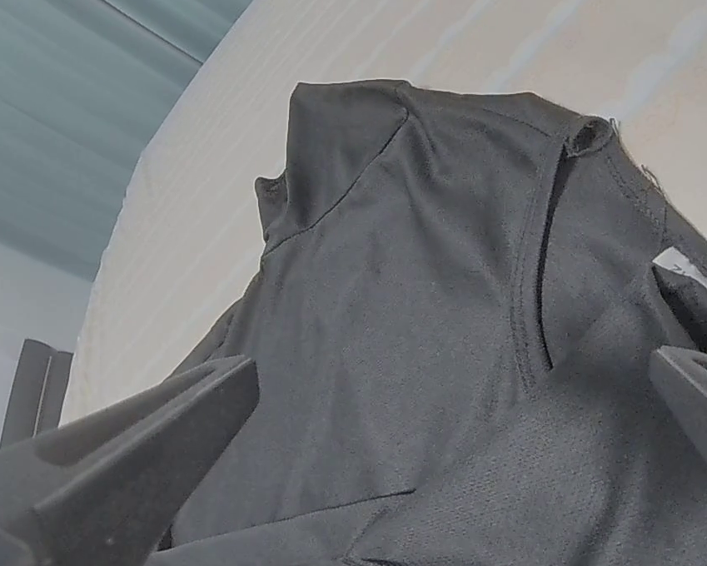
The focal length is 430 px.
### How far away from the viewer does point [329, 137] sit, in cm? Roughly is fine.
About 32 cm.

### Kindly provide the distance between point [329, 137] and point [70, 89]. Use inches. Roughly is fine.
I'd say 69 in.

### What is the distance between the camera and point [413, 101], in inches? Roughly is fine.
Somewhere near 9 in.

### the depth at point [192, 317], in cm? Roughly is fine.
Estimated at 47 cm.

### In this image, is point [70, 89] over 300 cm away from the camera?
No

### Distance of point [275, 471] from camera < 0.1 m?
No

